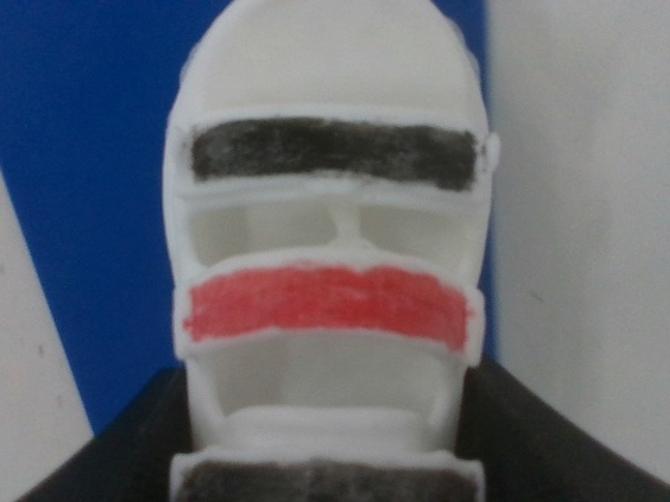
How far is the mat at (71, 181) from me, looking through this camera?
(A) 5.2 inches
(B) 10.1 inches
(A) 5.2 inches
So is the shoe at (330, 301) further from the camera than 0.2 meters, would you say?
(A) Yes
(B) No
(B) No
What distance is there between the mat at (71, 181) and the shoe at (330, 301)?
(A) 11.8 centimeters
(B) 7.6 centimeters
(B) 7.6 centimeters
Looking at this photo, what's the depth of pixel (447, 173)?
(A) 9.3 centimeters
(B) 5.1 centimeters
(A) 9.3 centimeters
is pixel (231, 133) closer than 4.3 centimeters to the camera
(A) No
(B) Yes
(A) No
